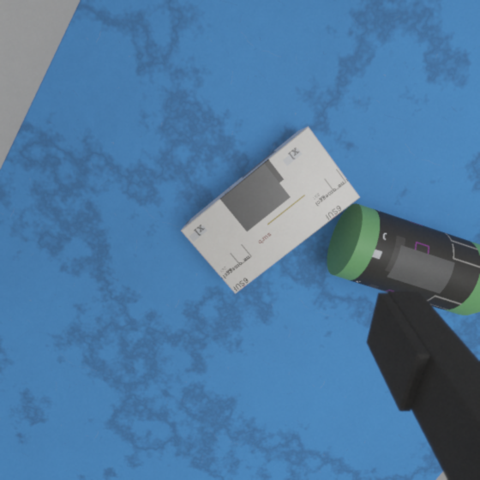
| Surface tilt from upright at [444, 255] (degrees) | 60 |
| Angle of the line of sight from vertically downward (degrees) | 12 |
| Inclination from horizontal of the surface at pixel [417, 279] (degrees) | 17 |
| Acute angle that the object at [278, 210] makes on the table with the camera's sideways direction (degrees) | 39 |
